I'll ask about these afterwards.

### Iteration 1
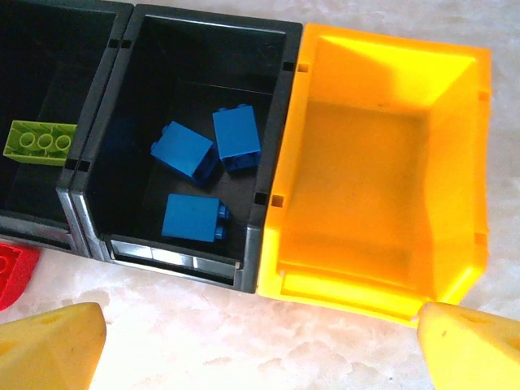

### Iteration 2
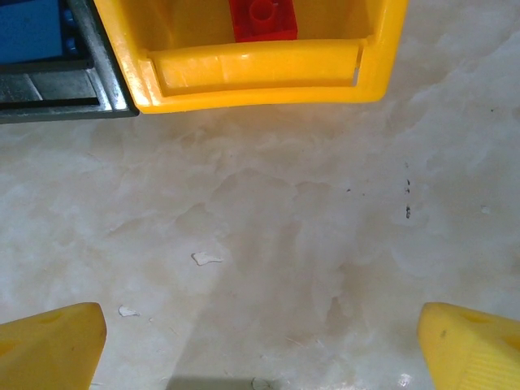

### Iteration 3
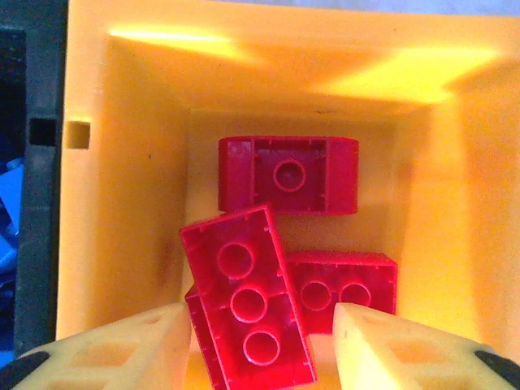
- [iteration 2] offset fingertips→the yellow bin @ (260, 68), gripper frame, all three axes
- You'd move 0.0 inches to the left, 2.5 inches up and 3.3 inches forward.
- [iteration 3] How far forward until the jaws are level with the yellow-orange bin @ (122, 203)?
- Looks like 0.5 inches.
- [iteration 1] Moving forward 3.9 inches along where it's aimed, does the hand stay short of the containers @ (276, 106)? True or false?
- true
